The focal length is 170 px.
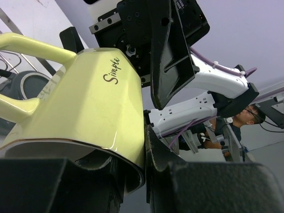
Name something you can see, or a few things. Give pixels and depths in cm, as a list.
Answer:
- cup (89,101): 9.8 cm

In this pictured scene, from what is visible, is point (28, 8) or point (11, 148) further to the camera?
point (28, 8)

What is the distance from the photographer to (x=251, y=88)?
1.370ft

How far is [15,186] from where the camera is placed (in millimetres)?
31

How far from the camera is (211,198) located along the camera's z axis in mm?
29

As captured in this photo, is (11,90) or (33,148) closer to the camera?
(33,148)

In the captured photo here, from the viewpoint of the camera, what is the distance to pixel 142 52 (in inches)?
8.16

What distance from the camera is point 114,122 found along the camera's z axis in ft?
0.323

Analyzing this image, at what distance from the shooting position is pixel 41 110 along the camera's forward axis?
9.4 cm

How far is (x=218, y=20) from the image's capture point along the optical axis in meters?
0.645

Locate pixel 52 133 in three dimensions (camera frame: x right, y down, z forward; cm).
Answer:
(-4.3, 1.2, 8.1)

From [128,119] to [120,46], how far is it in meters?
0.133

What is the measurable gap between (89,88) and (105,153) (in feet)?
0.135

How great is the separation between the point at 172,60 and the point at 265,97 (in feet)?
2.545

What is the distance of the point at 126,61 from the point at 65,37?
0.108 meters

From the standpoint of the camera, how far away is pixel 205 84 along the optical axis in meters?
0.380

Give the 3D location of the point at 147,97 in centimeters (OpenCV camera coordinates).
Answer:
(1.3, -5.0, 83.2)

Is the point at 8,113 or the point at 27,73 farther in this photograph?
the point at 27,73
